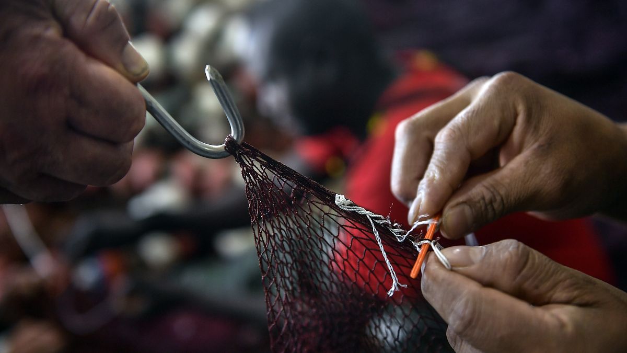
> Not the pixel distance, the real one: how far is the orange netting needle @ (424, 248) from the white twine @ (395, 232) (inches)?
0.7 inches
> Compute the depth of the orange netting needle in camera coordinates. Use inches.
11.1 inches
